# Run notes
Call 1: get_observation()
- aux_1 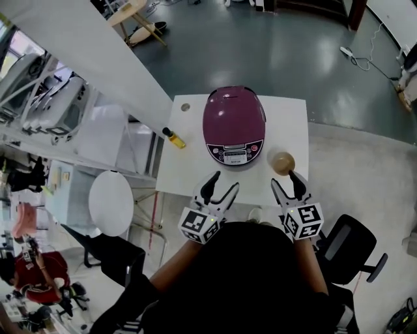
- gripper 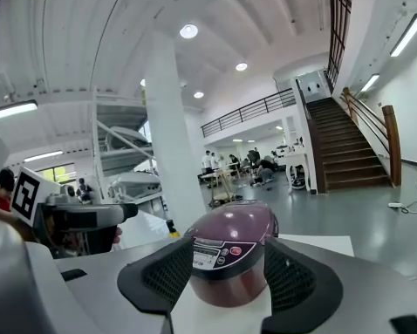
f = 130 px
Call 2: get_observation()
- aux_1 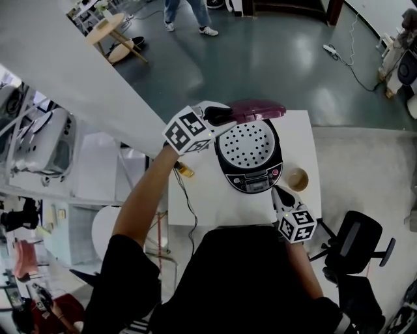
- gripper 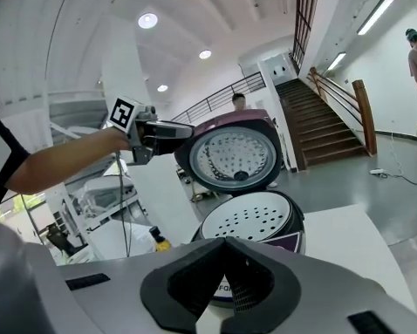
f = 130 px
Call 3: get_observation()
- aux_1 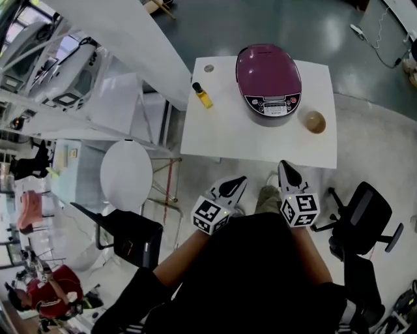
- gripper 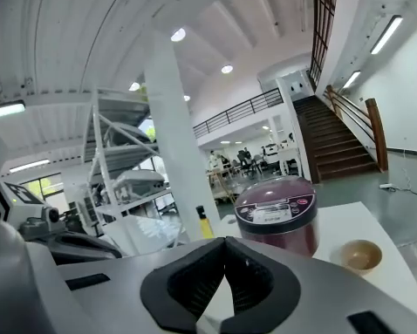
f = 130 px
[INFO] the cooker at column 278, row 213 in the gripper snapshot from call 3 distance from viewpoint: 26.4 cm
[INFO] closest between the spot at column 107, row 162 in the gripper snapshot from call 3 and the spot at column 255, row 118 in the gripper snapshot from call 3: The spot at column 107, row 162 in the gripper snapshot from call 3
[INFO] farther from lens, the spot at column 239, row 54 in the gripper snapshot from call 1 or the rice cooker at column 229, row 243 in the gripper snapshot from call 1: The spot at column 239, row 54 in the gripper snapshot from call 1
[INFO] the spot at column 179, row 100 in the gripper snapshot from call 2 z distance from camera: 746.4 cm
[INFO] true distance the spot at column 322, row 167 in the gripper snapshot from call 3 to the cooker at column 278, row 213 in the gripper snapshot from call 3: 279.3 cm
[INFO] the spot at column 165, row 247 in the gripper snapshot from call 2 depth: 40.2 cm
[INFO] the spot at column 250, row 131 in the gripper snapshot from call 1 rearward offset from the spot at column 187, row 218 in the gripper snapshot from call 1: 585.7 cm
